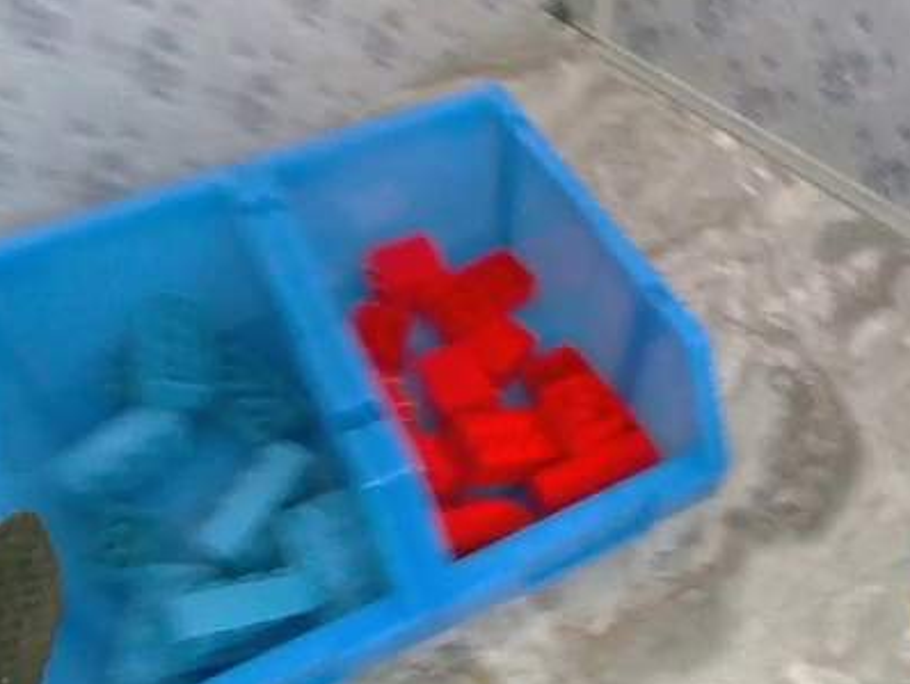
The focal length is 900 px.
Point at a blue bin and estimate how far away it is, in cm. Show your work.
Pixel: (611, 259)
Edge pixels: (252, 161), (404, 643)
Apparent size = √((404 − 252)² + (643 − 161)²) = 505 px
Physical size ≈ 24.5 cm
Distance = focal length × physical size ÷ apparent size = 900 × 24.5 ÷ 505 = 43.7 cm
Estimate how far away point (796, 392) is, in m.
0.506
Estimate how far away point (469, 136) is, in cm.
51.9
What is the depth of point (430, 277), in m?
0.523
